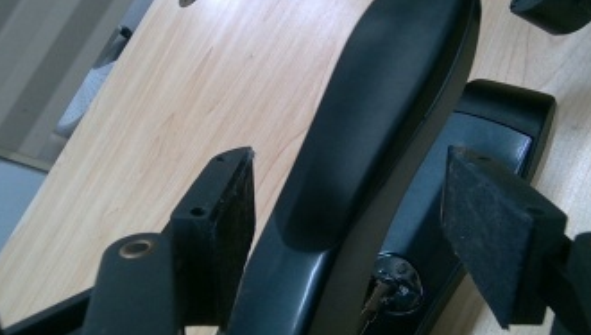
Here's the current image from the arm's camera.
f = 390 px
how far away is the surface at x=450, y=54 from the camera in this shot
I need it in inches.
Approx. 4.0 inches.

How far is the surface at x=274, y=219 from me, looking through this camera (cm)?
Approx. 9.9 centimeters.

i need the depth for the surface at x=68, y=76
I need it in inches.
Approx. 53.4 inches.

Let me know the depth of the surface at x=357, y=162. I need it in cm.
Approx. 10.6 centimeters.

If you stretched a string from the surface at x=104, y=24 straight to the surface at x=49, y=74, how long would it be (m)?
Approx. 0.256 meters.

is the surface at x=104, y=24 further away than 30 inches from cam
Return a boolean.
True

